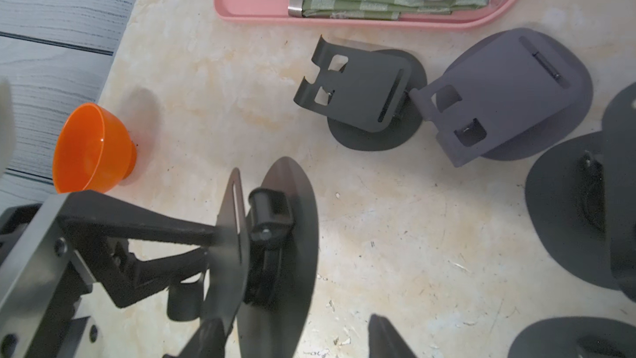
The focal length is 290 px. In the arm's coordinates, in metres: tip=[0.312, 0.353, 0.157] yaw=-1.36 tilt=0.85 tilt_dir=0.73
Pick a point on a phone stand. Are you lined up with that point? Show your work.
Phone stand: pixel (270, 264)
Where the gripper would land, going straight down: (307, 320)
Offset right in the image ~ -0.019 m
Offset up in the image ~ 0.015 m
Image right, in the arm's axes = (cos(yaw), sin(yaw)) = (cos(-1.36), sin(-1.36)) = (0.209, -0.978)
Image up, in the arm's axes = (-sin(yaw), cos(yaw)) = (0.978, 0.209)
Move = offset right * image right + offset up * image up = -0.019 * (0.209, -0.978) + 0.015 * (0.978, 0.209) = (0.011, 0.022) m
Target = tip + move = (0.312, 0.353) + (0.011, 0.022) = (0.323, 0.375) m
Distance to move = sqrt(0.011**2 + 0.022**2) = 0.025 m
Lined up (within 0.02 m)? 0.025 >= 0.02, so no
